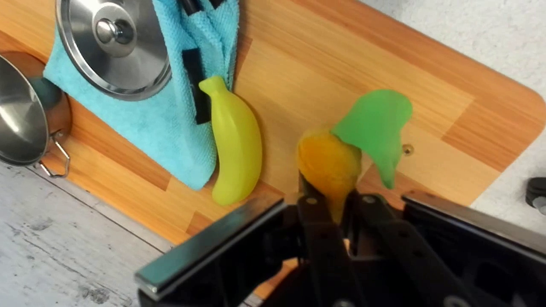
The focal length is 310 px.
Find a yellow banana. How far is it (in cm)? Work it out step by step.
Location: (236, 144)
Endpoints: (227, 90), (240, 200)
Size in the image = sqrt((240 - 227)**2 + (200 - 90)**2) = 111 px
True size ~ 8.0 cm
Depth = focal length * true size / size in the image = 310 * 8.0 / 111 = 22.3 cm
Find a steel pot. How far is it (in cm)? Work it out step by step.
Location: (25, 111)
Endpoints: (35, 58), (35, 163)
Size in the image = 163 - 58 = 105 px
True size ~ 8.3 cm
Depth = focal length * true size / size in the image = 310 * 8.3 / 105 = 24.5 cm
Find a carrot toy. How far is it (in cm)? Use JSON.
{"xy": [328, 160], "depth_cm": 13.9}
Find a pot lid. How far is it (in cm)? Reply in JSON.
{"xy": [112, 47], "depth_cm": 22.3}
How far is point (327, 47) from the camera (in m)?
0.19
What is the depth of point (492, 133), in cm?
18.1
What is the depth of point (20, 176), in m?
0.27
